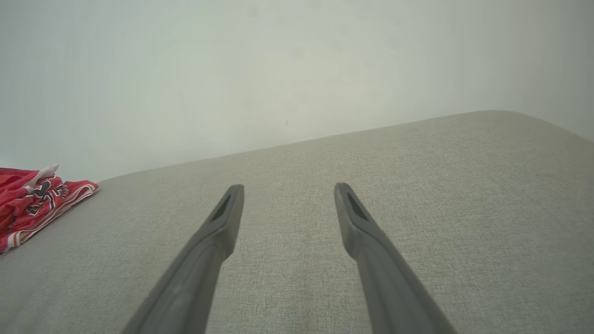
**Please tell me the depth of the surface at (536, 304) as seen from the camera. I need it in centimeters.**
about 15.2 centimeters

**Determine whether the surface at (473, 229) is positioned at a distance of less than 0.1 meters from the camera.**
no

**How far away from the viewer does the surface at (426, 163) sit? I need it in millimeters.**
about 305 millimeters

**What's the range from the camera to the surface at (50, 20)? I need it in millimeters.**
about 565 millimeters

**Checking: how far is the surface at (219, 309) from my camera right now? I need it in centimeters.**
about 20.7 centimeters

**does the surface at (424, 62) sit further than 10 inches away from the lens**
yes

